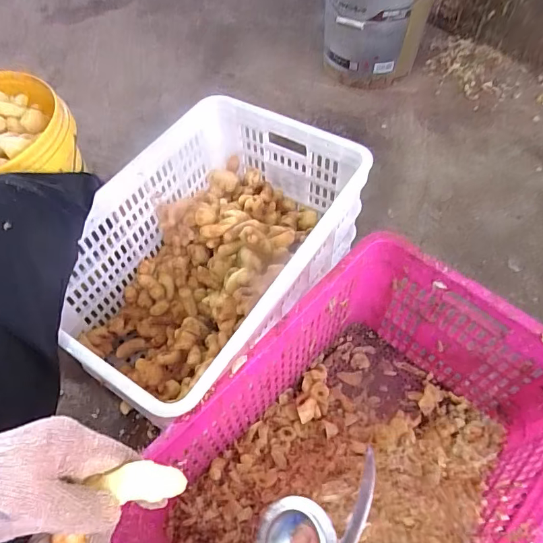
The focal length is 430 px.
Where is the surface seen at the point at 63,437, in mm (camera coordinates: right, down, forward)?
(-154, 123, 313)

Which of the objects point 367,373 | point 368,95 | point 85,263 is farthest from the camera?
point 368,95

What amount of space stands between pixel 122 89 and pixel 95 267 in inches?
31.13

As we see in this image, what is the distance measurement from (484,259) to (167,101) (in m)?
0.963

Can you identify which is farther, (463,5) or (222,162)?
(463,5)

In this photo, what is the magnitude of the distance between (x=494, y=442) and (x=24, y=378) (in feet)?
2.240

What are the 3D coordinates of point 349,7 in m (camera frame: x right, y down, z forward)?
(0.194, -0.663, 1.072)

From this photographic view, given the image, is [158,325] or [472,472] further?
[158,325]

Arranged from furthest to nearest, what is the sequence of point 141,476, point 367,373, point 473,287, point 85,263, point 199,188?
1. point 199,188
2. point 367,373
3. point 85,263
4. point 473,287
5. point 141,476

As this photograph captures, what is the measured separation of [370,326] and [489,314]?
266 millimetres

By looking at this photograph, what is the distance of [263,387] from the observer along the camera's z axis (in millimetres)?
625

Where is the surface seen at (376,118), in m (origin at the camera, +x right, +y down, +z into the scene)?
(0.285, -0.416, 1.166)

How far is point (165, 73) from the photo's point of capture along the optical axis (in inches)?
50.12

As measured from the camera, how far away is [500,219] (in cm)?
95.0

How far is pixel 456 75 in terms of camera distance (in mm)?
1254

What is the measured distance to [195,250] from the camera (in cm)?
80.3

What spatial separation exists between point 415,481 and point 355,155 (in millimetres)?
502

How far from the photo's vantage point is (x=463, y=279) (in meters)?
0.580

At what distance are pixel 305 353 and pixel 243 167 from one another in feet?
1.365

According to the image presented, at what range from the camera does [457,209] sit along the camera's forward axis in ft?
3.194

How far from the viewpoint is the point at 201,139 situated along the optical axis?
33.43 inches

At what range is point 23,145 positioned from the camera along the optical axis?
25.89 inches

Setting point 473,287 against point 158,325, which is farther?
point 158,325
